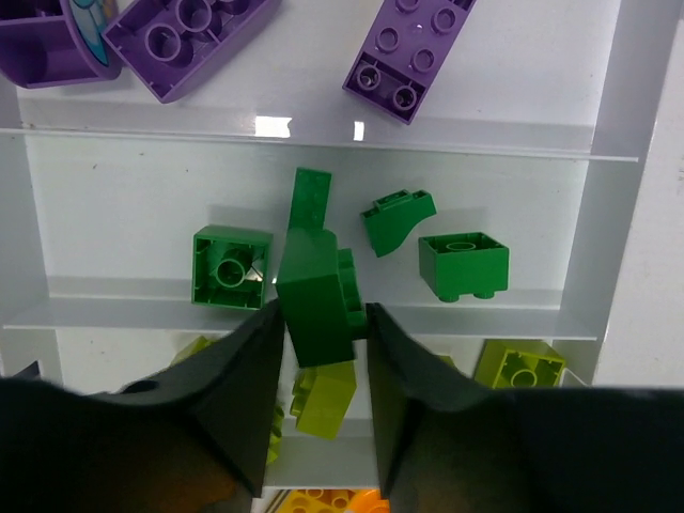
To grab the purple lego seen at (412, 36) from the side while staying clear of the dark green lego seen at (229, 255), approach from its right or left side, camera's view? right
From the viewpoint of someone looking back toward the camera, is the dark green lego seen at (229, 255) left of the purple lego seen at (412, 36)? no
